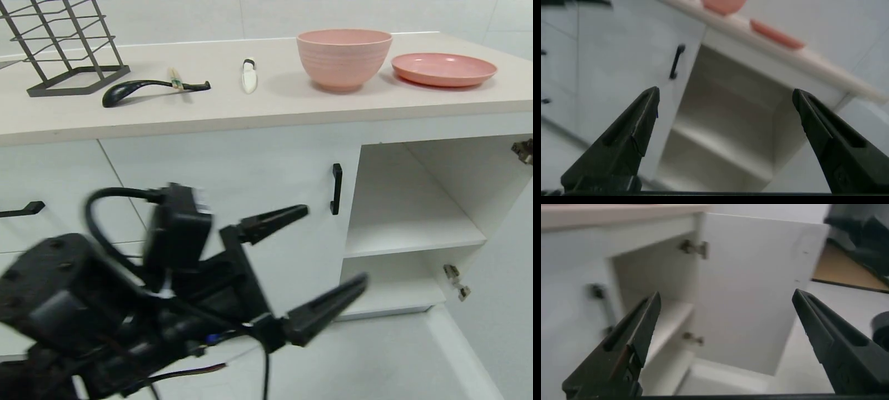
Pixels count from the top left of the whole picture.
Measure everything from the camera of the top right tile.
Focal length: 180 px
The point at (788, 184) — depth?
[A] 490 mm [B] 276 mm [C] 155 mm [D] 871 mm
[A] 490 mm
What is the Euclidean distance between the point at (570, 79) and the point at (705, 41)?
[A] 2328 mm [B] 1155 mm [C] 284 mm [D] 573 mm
[D] 573 mm
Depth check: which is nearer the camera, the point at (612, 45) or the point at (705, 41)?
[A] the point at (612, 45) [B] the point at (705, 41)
[B] the point at (705, 41)
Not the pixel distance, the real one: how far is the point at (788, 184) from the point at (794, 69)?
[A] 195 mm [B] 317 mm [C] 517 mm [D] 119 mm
[B] 317 mm
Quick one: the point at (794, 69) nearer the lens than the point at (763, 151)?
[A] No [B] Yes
[B] Yes
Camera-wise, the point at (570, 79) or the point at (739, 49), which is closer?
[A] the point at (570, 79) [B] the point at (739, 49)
[B] the point at (739, 49)
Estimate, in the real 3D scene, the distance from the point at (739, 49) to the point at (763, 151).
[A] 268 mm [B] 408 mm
[B] 408 mm
